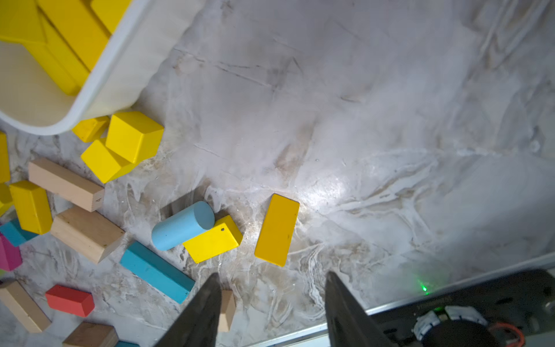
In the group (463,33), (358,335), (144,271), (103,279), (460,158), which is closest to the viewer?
(358,335)

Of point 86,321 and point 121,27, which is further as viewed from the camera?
point 86,321

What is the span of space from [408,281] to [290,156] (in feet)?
0.595

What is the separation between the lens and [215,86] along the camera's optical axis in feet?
0.561

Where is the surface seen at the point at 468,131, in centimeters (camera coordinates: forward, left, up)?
(15.7, -15.8, 3.1)

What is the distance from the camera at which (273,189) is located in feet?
0.643

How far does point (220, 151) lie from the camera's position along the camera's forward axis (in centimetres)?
19.0

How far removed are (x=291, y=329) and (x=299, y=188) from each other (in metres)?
0.191

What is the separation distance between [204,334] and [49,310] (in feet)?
1.464

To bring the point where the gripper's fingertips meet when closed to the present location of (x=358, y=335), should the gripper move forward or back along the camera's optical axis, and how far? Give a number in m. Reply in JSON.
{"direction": "back", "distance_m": 0.035}

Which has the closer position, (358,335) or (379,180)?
(358,335)

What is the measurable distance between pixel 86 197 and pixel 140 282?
0.426 feet

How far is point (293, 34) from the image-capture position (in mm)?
151

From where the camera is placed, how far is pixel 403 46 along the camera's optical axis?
0.144 meters

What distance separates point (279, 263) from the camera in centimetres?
17.3

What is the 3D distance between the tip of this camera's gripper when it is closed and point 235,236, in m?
0.118

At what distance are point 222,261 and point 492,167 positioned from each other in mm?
277

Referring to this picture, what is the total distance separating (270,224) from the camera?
18.3 cm

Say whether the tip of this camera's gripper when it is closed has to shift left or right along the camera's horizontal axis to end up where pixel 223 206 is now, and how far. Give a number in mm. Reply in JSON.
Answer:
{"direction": "left", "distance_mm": 55}

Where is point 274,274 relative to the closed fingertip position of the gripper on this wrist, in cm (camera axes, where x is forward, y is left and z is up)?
(13.6, 0.0, -6.3)

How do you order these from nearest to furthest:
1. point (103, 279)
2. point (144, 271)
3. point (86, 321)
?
1. point (144, 271)
2. point (103, 279)
3. point (86, 321)

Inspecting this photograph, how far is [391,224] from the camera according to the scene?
0.191 m

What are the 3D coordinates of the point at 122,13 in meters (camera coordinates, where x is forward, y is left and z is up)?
(0.132, 0.103, 0.101)

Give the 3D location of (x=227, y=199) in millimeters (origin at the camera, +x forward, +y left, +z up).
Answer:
(206, 49, -26)

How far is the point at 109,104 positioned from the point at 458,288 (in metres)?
0.366

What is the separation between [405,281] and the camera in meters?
0.210

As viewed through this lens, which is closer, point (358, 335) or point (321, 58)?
point (358, 335)
